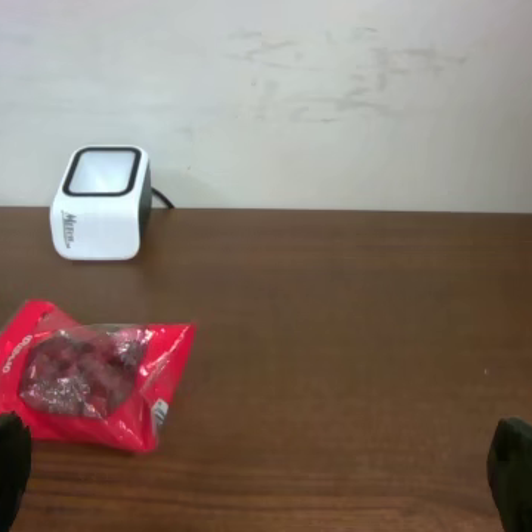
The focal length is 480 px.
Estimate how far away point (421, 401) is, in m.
0.33
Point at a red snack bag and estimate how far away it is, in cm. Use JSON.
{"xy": [86, 377], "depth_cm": 29.0}
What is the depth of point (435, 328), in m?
0.41
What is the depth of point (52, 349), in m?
0.31
